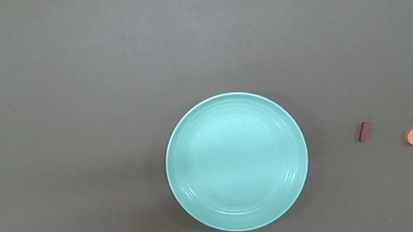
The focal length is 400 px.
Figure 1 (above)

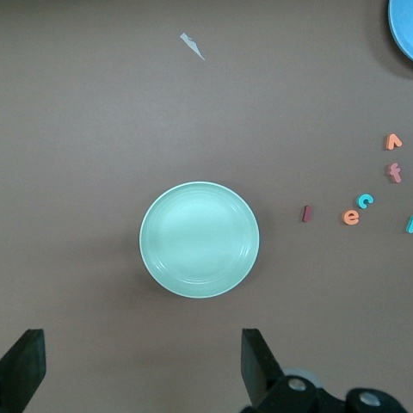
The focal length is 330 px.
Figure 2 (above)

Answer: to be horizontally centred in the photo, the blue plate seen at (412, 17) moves left.
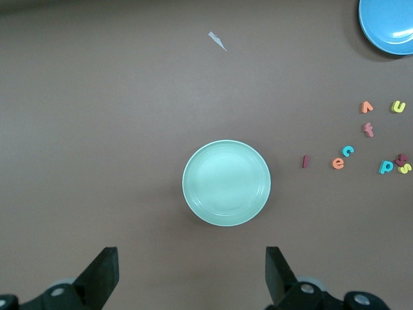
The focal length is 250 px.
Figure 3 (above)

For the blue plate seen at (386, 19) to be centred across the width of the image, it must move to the left.
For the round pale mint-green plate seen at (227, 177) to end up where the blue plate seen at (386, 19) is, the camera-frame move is 340 millimeters right, 344 millimeters up and 40 millimeters back.
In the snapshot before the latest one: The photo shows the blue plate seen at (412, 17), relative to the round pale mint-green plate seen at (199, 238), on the right.
